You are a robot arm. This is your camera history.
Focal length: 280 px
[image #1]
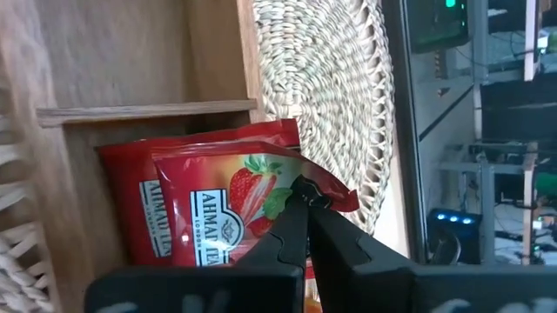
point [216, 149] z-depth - 9.8 centimetres
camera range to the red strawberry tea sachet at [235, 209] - 10.1 centimetres
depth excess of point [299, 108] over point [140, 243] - 9.9 centimetres
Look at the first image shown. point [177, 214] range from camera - 9.8 centimetres
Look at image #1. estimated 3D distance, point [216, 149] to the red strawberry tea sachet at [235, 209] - 2.2 centimetres
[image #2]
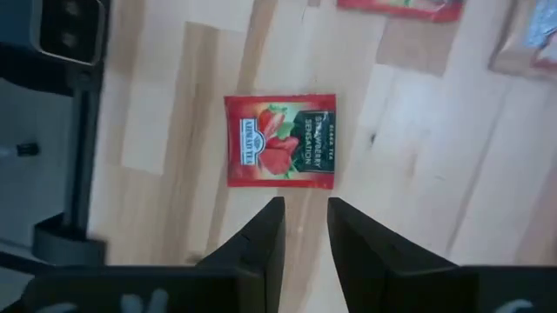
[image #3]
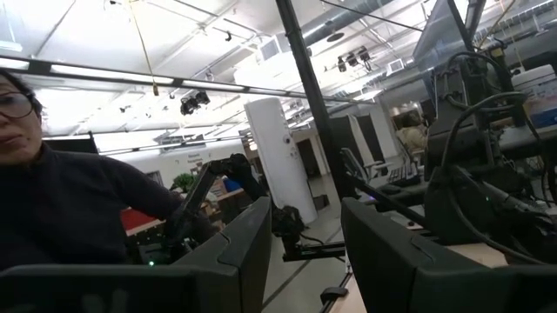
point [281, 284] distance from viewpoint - 278.5 centimetres
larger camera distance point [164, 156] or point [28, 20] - point [164, 156]
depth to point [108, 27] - 281.9 centimetres
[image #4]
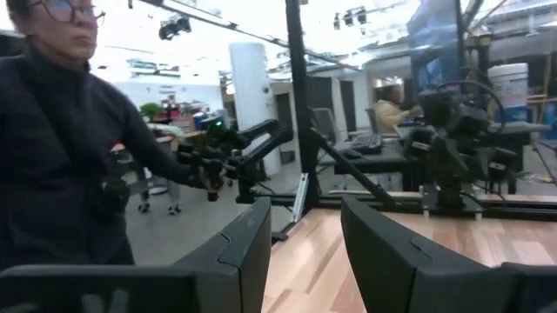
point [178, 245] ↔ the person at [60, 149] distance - 227.0 centimetres
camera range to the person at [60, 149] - 57.8 centimetres
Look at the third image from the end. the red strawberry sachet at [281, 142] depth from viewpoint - 19.4 centimetres
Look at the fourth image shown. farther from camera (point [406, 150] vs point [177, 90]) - point [177, 90]
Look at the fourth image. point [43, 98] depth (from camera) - 56.0 centimetres
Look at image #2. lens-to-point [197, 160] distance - 20.5 centimetres
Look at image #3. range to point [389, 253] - 6.9 centimetres
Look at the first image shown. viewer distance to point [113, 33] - 11.5 centimetres
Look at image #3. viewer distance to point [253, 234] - 7.6 centimetres
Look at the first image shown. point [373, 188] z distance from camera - 30.5 centimetres
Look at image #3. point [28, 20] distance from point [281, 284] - 327.5 centimetres
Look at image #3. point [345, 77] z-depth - 489.6 centimetres
